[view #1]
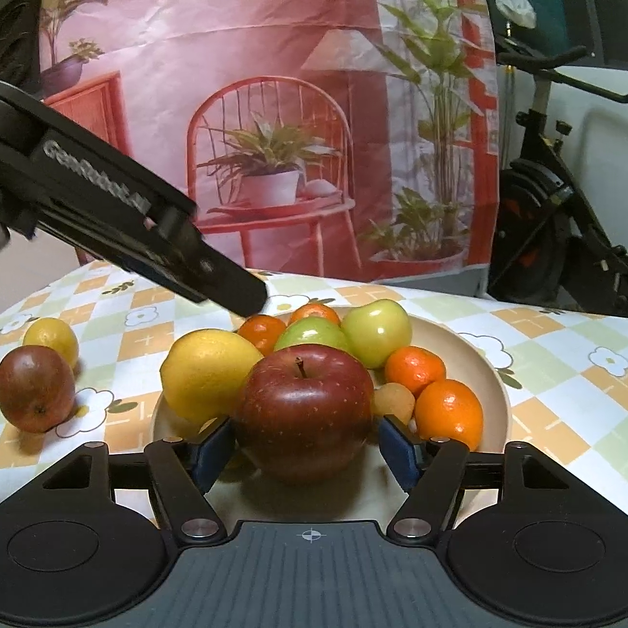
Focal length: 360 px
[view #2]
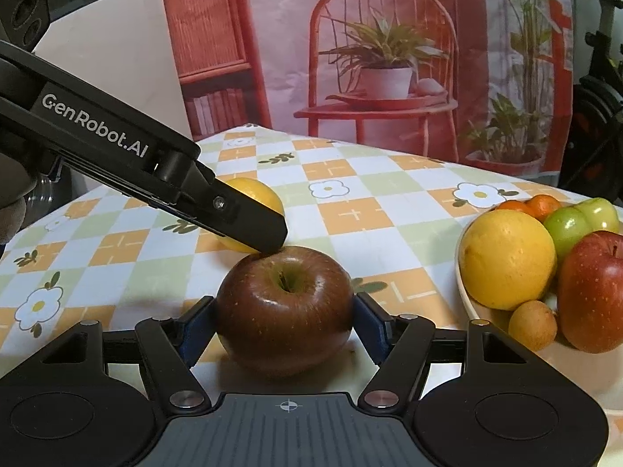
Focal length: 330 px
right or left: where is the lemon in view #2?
right
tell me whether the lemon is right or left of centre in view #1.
left
